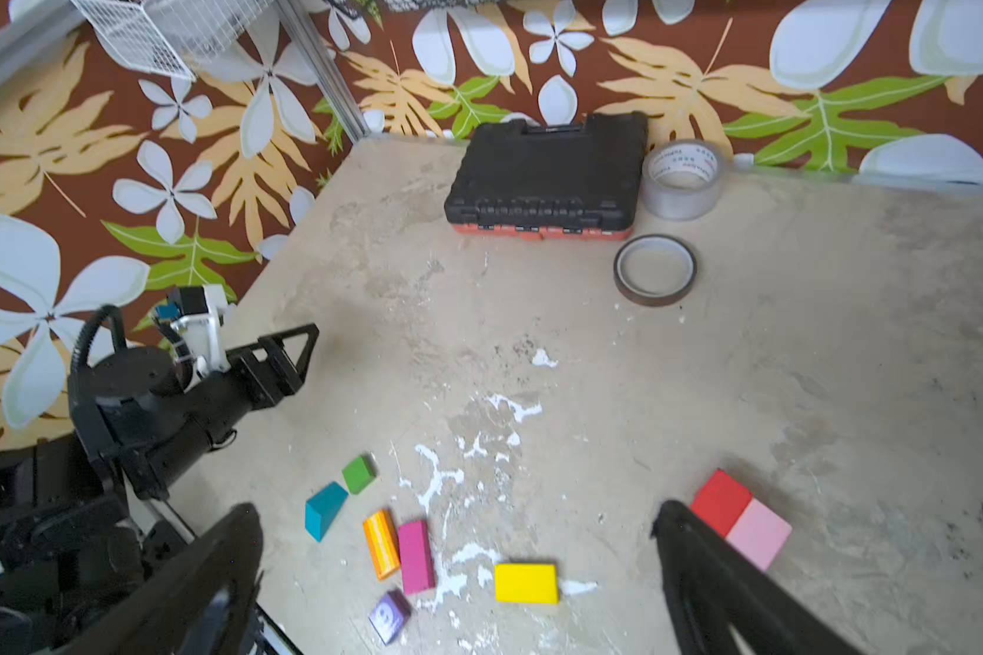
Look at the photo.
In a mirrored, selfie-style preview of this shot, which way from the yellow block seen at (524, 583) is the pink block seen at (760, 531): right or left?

Left

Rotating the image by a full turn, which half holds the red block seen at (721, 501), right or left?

Right

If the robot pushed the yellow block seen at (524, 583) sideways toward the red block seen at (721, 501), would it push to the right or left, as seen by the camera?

Right

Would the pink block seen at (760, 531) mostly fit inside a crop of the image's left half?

No

